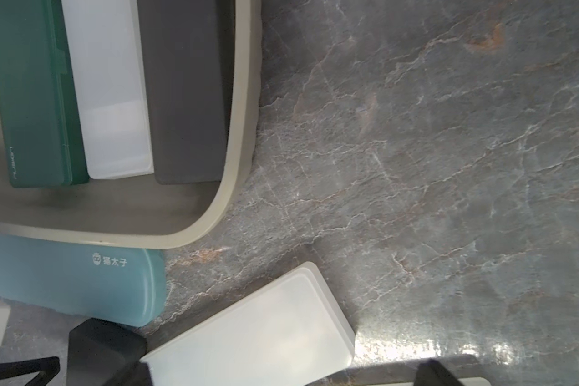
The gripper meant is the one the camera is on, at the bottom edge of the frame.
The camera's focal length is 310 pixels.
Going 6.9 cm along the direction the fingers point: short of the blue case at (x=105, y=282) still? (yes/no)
yes
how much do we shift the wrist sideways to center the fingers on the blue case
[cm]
Approximately 15.4 cm left.
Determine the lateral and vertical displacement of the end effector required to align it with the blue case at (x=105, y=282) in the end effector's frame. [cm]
Move 15.4 cm left and 8.8 cm down.
